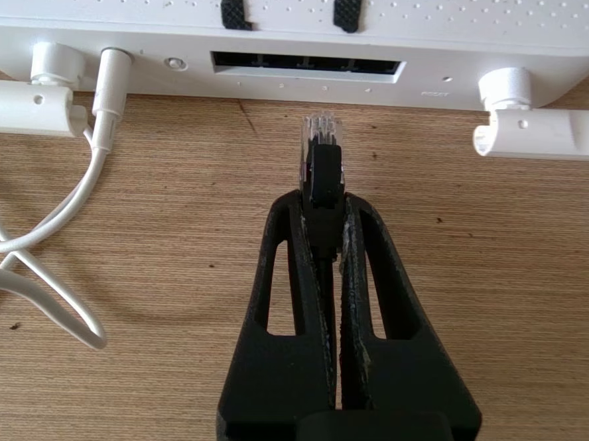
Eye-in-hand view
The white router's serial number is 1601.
[request] What's the distance from my viewpoint to the router near (297, 47)? In m, please.
[reply] 0.118 metres
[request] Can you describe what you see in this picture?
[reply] My black gripper is holding a cable with a clear plastic connector in front of the ports of a white router, which sits on a wood-grain surface with a white cable plugged in at the left.
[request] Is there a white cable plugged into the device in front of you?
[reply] Yes, a white cable is plugged in on its left side.
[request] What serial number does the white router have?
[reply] Serial number 1601.
